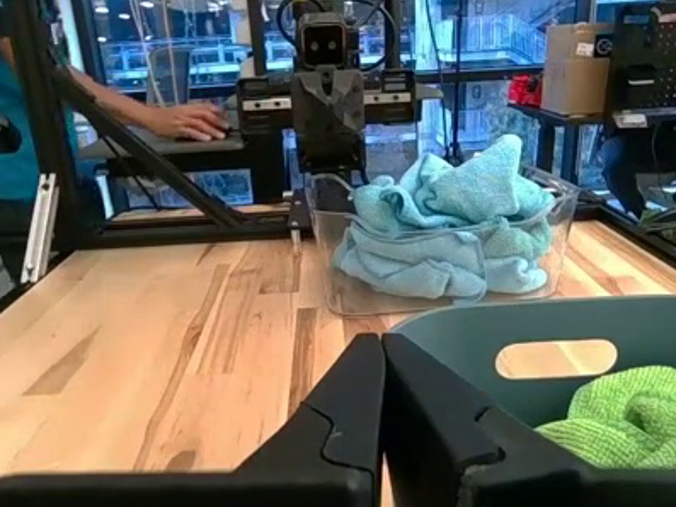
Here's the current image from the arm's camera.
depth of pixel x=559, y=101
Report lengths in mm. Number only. 2398
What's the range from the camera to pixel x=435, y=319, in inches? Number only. 11.0
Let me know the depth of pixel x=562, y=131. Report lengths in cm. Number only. 295.5
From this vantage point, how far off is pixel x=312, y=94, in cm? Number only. 53.3
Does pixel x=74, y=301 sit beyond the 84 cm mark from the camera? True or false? false
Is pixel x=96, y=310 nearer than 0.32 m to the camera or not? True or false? false
